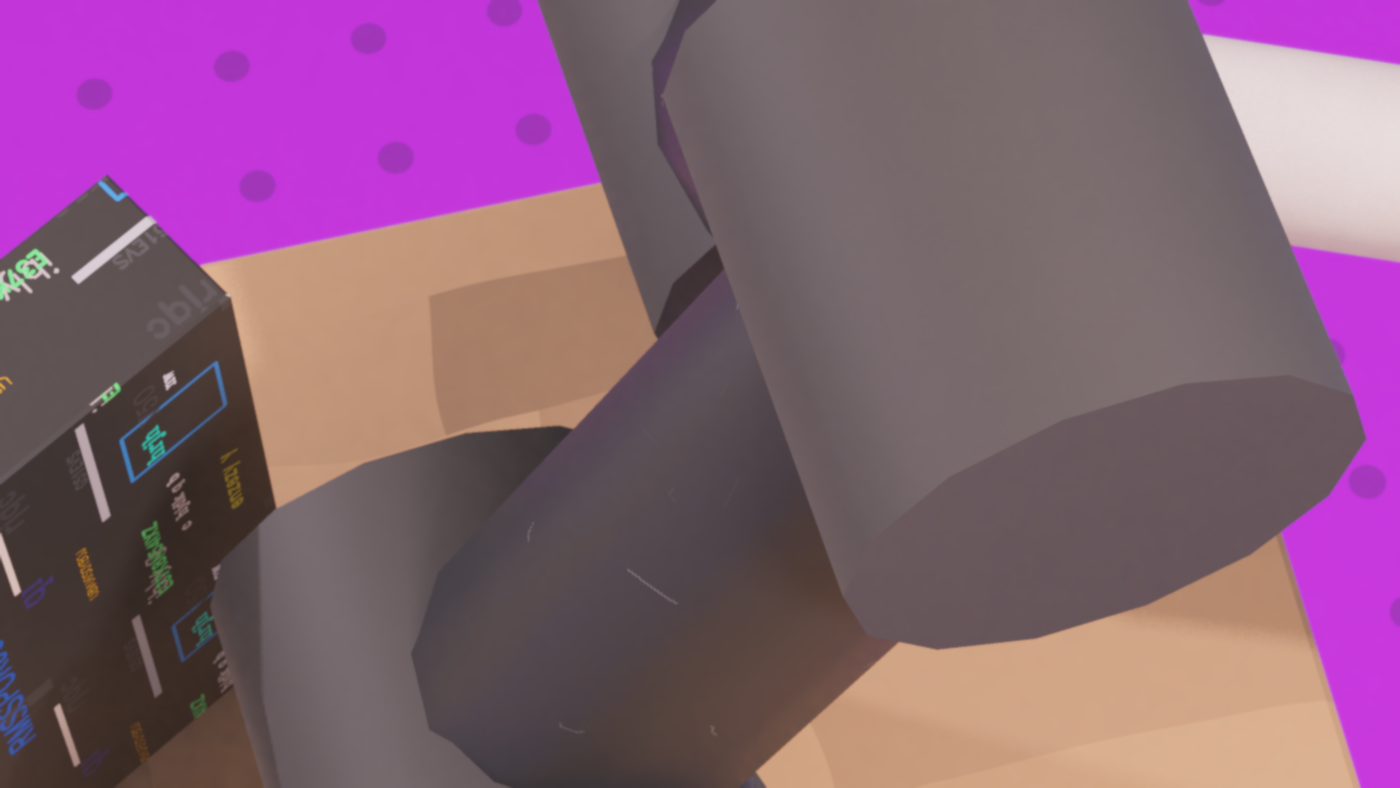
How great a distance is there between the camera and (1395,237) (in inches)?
38.87

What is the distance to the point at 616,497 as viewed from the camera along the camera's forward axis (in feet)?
2.790

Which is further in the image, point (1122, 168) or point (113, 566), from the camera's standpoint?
point (113, 566)

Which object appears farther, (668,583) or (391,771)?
(391,771)

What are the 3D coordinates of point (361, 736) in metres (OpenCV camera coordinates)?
(-0.064, 0.065, 0.907)

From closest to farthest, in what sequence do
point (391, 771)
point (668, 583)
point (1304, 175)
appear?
point (668, 583)
point (391, 771)
point (1304, 175)

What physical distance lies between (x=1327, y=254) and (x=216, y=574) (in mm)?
938

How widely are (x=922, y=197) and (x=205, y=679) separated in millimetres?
340

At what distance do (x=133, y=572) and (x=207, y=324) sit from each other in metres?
0.080

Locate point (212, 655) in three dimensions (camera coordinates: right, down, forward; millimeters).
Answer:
(-108, 58, 1059)

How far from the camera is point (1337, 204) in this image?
38.71 inches

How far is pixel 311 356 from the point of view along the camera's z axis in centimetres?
111.8

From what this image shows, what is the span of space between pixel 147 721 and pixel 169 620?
4.0 centimetres

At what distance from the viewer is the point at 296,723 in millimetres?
920

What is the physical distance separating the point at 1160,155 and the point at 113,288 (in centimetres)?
24.7

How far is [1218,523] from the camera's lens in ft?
2.667

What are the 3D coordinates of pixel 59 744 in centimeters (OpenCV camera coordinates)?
(-13.8, 7.6, 103.1)

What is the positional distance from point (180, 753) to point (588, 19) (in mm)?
206

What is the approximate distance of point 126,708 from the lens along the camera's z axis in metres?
1.045

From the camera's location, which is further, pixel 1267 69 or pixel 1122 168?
pixel 1267 69

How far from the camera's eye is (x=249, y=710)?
942 mm

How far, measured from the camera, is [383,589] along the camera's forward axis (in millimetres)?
913

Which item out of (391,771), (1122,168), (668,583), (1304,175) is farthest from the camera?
(1304,175)
